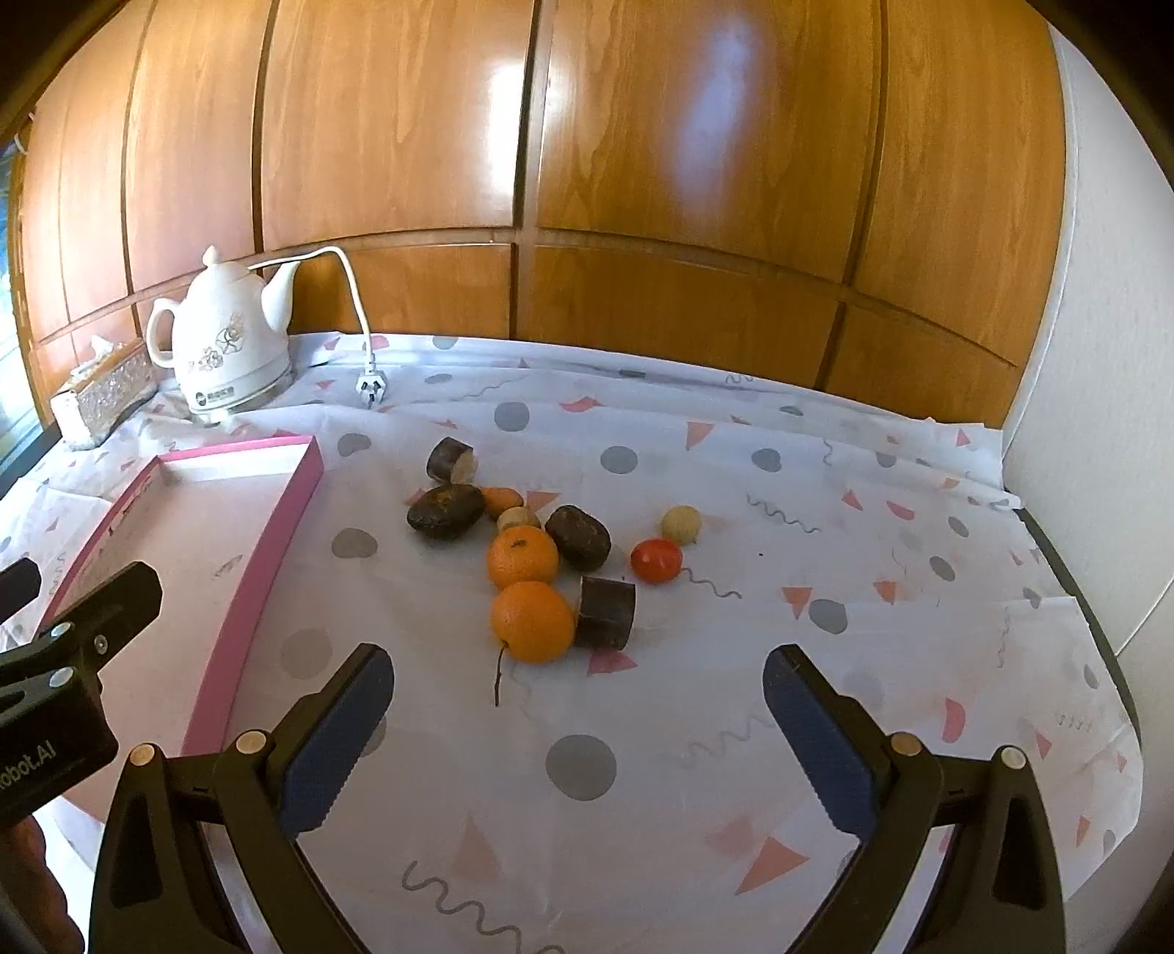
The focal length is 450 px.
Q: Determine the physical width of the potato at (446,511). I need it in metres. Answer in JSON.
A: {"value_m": 0.043}
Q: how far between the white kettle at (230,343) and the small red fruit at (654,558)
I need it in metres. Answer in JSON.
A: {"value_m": 0.467}
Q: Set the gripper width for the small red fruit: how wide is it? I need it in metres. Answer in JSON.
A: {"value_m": 0.031}
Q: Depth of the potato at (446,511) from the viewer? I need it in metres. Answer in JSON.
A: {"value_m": 0.260}
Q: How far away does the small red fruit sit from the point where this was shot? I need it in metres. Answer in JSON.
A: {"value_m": 0.261}
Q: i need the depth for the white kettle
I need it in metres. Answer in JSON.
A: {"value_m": 0.347}
